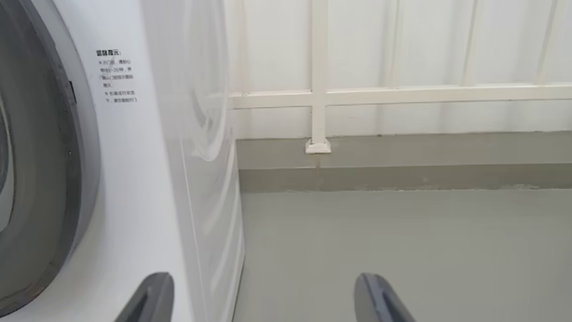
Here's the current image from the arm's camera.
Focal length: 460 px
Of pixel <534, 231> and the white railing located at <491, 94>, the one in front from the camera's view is pixel <534, 231>.
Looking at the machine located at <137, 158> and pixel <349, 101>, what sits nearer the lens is the machine located at <137, 158>.
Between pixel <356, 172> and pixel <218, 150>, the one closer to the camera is pixel <218, 150>.
